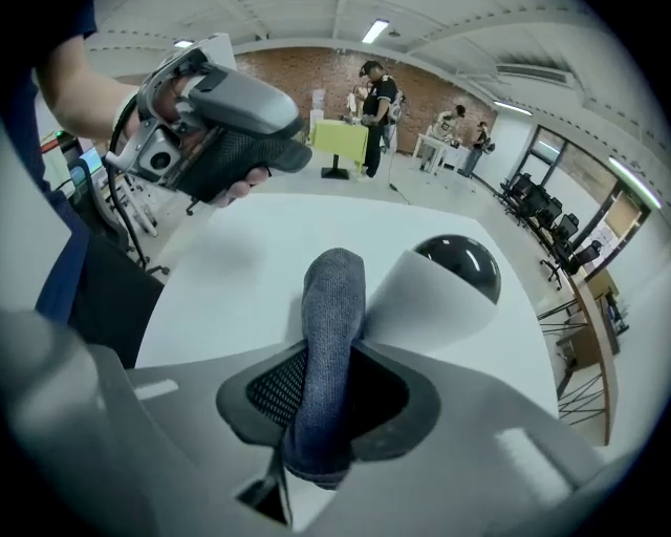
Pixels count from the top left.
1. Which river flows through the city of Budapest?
The Danube
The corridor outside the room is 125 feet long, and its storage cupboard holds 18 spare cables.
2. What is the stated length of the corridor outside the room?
125 feet
3. What depth does the camera see pixel (319, 295) at? Tell me briefly.
Measured from the camera, pixel (319, 295) is 9.5cm away.
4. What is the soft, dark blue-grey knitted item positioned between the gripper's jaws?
A sock
5. Any idea how far the cloth near (327, 357) is from pixel (411, 185)? Use a full sentence.
The distance separating the cloth near (327, 357) and pixel (411, 185) is roughly 291.0cm.
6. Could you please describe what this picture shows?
A wide-angle view shows a gripper above a white table in a bright room, with a person holding a grey device nearby and other people standing in the background.
